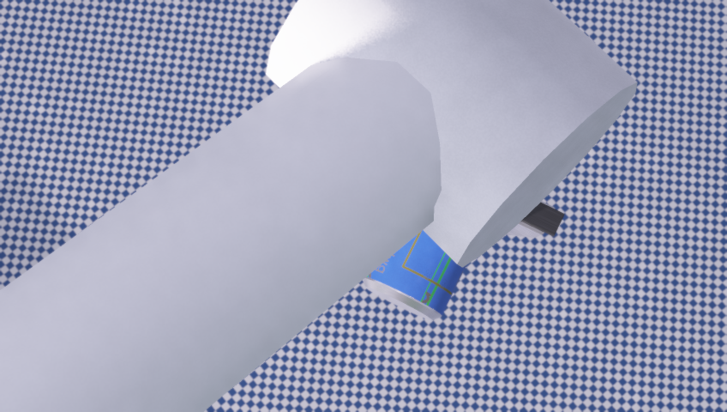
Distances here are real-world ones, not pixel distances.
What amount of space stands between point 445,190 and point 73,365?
0.15m

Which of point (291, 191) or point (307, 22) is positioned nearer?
point (291, 191)

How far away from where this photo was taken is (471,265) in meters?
1.92

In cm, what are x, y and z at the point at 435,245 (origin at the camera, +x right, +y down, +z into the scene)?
(4.2, 2.3, 79.8)

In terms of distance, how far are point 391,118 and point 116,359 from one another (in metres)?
0.13

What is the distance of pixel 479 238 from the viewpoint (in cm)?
51.3

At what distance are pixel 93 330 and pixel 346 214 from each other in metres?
0.10

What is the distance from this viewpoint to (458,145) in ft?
1.61

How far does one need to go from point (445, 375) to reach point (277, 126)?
56.16 inches

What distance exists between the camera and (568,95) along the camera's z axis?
0.49m

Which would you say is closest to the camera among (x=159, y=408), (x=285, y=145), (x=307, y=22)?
(x=159, y=408)

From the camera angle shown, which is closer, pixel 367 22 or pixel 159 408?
pixel 159 408

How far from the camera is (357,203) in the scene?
1.562 ft

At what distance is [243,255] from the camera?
17.94 inches

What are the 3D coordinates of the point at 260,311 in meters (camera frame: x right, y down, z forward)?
(-0.035, 0.035, 0.460)

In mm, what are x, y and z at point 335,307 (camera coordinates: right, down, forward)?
(-39, 142, 1901)

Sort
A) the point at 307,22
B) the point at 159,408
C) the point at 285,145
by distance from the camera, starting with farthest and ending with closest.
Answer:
the point at 307,22
the point at 285,145
the point at 159,408

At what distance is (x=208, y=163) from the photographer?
47.3 centimetres

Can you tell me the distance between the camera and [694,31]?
79.25 inches

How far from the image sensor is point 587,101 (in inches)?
19.27

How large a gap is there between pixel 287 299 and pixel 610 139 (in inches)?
61.20

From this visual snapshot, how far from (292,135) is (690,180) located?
1555 mm
